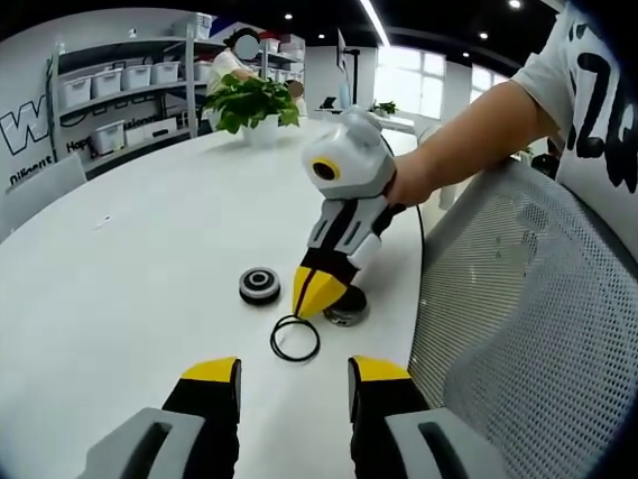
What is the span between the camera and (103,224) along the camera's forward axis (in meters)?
0.34

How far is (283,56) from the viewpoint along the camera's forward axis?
9.738 feet

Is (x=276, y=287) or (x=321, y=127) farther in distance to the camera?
(x=321, y=127)

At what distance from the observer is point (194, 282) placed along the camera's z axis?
0.807 ft

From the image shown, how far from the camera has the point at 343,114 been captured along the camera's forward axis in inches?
8.05

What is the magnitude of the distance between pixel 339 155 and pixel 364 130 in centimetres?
3.2

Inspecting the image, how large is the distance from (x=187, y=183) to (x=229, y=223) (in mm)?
263

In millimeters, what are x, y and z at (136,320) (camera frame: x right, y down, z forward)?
(-195, 84, 188)

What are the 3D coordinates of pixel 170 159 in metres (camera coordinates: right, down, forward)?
(-0.550, -0.308, 0.734)

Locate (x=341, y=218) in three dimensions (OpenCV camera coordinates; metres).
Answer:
(0.023, -0.022, 0.241)

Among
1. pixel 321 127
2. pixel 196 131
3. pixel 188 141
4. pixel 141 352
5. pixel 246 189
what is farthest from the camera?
pixel 196 131

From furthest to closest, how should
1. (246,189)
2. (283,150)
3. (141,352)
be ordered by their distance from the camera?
(283,150)
(246,189)
(141,352)

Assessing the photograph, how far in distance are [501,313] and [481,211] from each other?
0.500ft

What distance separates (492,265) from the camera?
212 mm

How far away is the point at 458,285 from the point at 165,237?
42.1 cm

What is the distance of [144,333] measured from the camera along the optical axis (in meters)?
0.18

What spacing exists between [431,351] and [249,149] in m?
0.83

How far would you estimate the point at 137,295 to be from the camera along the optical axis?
0.22 m

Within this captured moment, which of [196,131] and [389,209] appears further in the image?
[196,131]

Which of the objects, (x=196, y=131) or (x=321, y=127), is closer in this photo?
(x=321, y=127)

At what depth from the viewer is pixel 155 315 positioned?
19.9 centimetres

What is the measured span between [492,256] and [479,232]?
5.1cm

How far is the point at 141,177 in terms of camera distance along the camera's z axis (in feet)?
1.89
